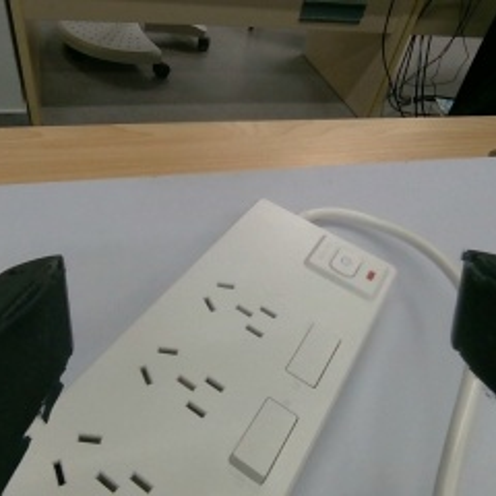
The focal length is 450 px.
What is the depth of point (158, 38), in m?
1.969
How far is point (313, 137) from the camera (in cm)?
40.1
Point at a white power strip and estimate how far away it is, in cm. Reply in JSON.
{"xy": [191, 414], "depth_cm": 16.5}
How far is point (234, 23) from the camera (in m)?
1.348
